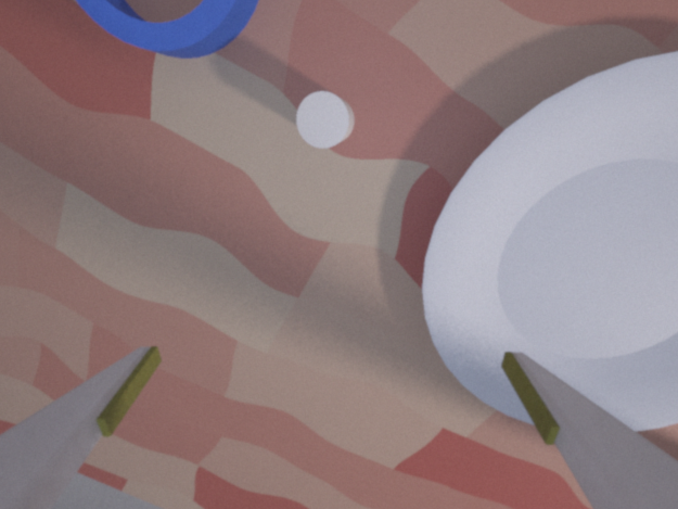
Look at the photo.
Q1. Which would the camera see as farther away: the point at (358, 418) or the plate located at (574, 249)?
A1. Ranking the point at (358, 418) and the plate located at (574, 249) by depth, the farther comes out as the point at (358, 418).

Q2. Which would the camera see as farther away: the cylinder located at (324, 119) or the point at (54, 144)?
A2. Ranking the cylinder located at (324, 119) and the point at (54, 144) by depth, the farther comes out as the point at (54, 144).

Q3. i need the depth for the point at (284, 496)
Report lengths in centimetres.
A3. The point at (284, 496) sits 32.7 centimetres from the camera.

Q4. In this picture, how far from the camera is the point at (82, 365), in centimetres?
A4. The depth of the point at (82, 365) is 29.2 centimetres.

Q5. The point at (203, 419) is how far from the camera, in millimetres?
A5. From the viewpoint of this photo, the point at (203, 419) is 301 millimetres away.

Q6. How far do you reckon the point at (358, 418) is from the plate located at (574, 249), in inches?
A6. The real-world distance between the point at (358, 418) and the plate located at (574, 249) is approximately 7.9 inches.

